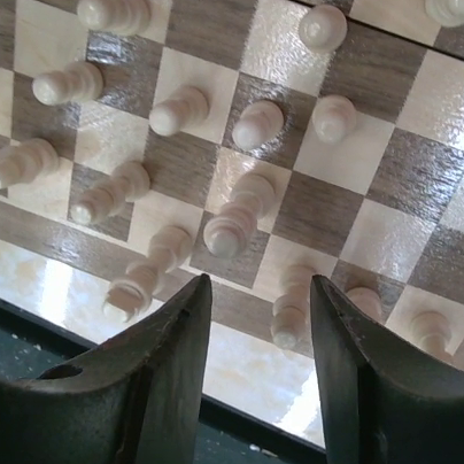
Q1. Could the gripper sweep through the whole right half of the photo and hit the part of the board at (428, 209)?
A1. yes

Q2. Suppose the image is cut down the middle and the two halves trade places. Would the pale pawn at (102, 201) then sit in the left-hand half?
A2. no

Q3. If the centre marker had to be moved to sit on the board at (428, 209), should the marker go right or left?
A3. right

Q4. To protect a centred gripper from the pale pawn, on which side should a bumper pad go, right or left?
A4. left

